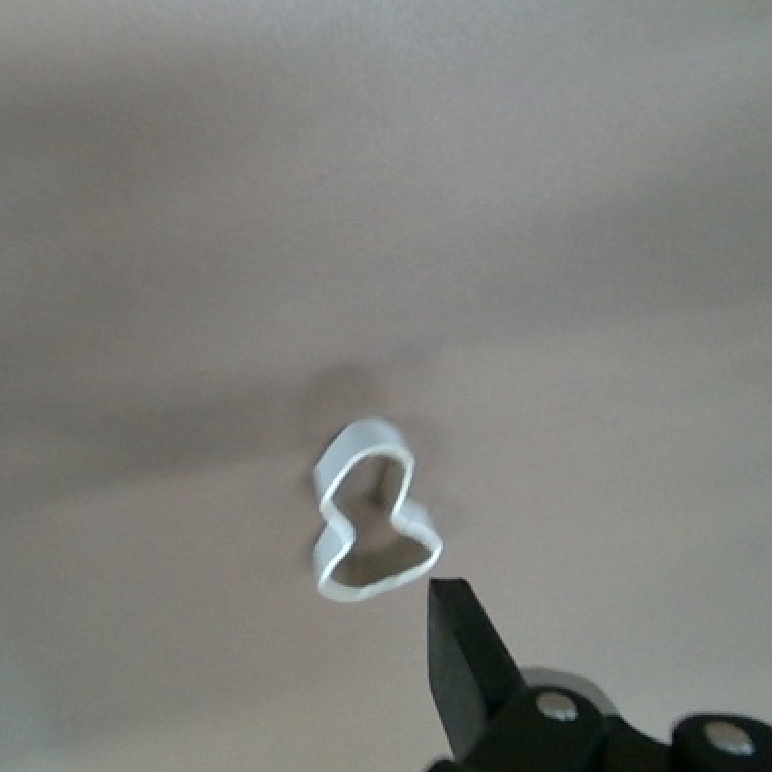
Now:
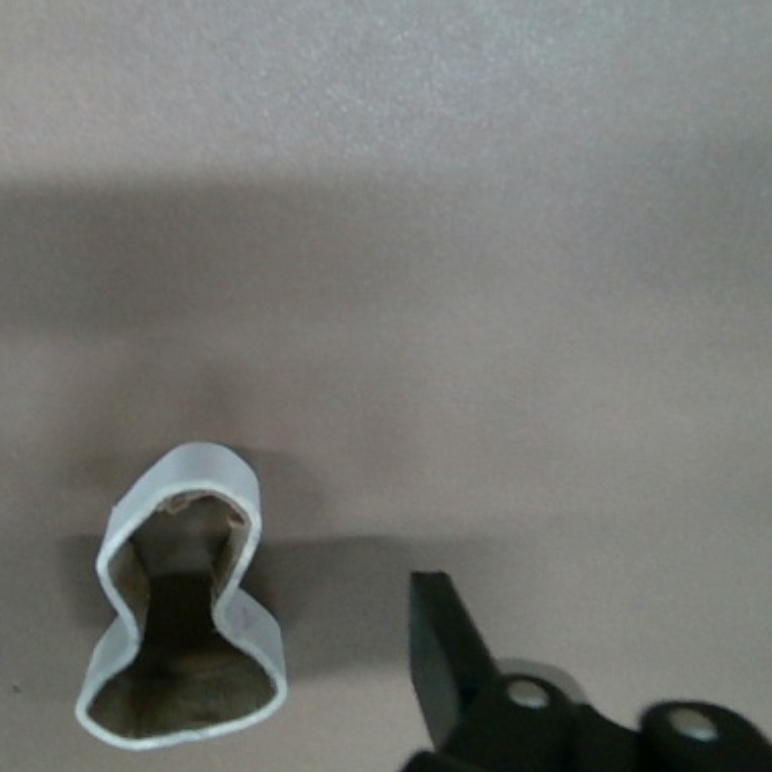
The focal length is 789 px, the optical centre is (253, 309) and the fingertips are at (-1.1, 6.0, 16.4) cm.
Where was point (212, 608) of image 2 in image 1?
[392, 515]
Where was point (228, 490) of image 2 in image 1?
[391, 450]
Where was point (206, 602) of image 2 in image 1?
[382, 511]
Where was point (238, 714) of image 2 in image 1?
[417, 568]
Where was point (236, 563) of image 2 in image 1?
[404, 489]
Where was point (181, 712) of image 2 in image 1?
[380, 572]
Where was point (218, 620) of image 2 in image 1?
[393, 521]
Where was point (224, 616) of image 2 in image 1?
[397, 518]
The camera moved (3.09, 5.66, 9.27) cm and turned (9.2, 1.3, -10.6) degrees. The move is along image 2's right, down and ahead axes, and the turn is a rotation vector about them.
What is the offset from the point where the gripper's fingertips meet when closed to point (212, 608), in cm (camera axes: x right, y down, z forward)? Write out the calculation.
In image 1: (392, 515)
Lens distortion: small
Without the rotation = (392, 515) rotated by (-9.2, -1.3, 10.6) degrees = (327, 678)
Parallax in x = 327 - 212 = 115 px
Pixels from centre = 327 - 253 = 74 px
Depth = (focal length · move right - pixels from centre · move ahead) / parallax = (789 · 3.09 - 74 · 9.27) / 115 = (2438.01 - 685.98) / 115 = 1752.03 / 115 = 15.2 cm
Right of the camera = (x - centre x) · depth / focal length = (212 - 253) · 15.2 / 789 = -0.8 cm
Down from the camera = (y - centre y) · depth / focal length = (608 - 309) · 15.2 / 789 = 5.8 cm
From the fingertips = (right, down, depth) - fingertips = (-0.8, 5.8, 15.2) - (-1.1, 6.0, 16.4) = (0.3, -0.2, -1.2) cm
Between the fingers? yes
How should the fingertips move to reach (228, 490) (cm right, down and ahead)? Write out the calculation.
In image 1: (391, 450)
Lens distortion: small
Without the rotation = (391, 450) rotated by (-9.2, -1.3, 10.6) degrees = (337, 607)
Parallax in y = 607 - 490 = 117 px
Pixels from centre = 607 - 309 = 298 px
Depth = (focal length · move down - pixels from centre · move ahead) / parallax = (789 · 5.66 - 298 · 9.27) / 117 = (4465.74 - 2762.46) / 117 = 1703.28 / 117 = 14.6 cm
Right of the camera = (x - centre x) · depth / focal length = (228 - 253) · 14.6 / 789 = -0.5 cm
Down from the camera = (y - centre y) · depth / focal length = (490 - 309) · 14.6 / 789 = 3.3 cm
From the fingertips = (right, down, depth) - fingertips = (-0.5, 3.3, 14.6) - (-1.1, 6.0, 16.4) = (0.6, -2.7, -1.8) cm
Between the fingers? no
